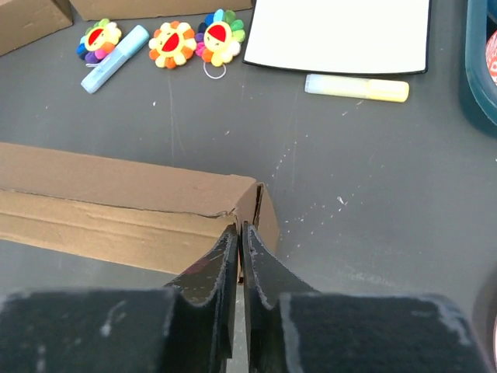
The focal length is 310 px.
### Check the distance from my fingertips to the blue marker near (137, 38). In millimeters, please.
Distance from the fingertips to the blue marker near (137, 38): 383 millimeters.

### aligned with the box near (151, 217) within 23 millimeters? Write 1 for yes and 0 for no.
0

### Would a move to the left bring the gripper in line with the orange-and-yellow flower toy near (173, 44)? Write 1 for yes and 0 for no.
1

### The yellow marker near (394, 91), left or right of the fingertips, and how much (millimeters)?
The lateral offset of the yellow marker near (394, 91) from the gripper fingertips is 170 millimeters to the right.

